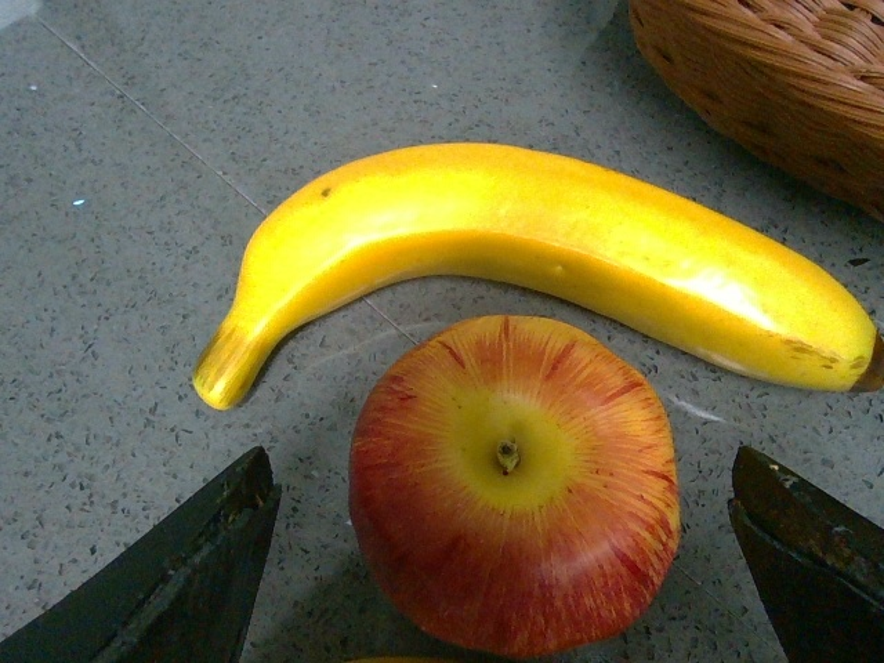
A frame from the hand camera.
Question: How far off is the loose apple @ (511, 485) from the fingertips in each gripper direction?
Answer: Right by 0.1 in, down by 0.1 in, back by 0.2 in.

